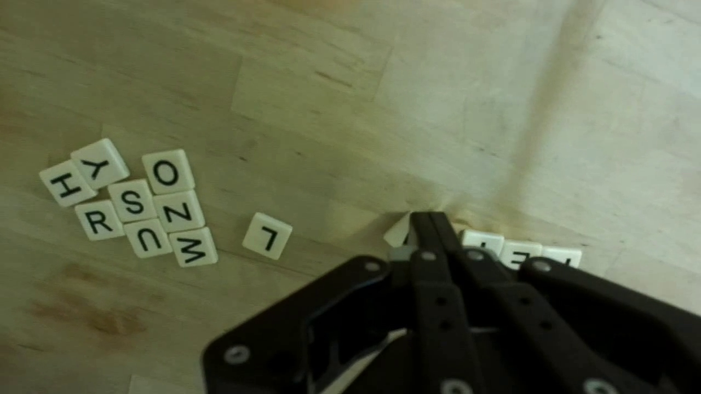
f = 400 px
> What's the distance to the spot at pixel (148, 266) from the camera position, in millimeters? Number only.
199
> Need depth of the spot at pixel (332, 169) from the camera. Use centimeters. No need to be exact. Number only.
18
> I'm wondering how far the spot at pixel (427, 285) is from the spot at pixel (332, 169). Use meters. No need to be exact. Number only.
0.09
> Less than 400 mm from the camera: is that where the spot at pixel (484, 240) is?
Yes.
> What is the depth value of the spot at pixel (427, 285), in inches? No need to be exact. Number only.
4
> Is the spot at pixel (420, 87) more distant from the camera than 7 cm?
Yes.
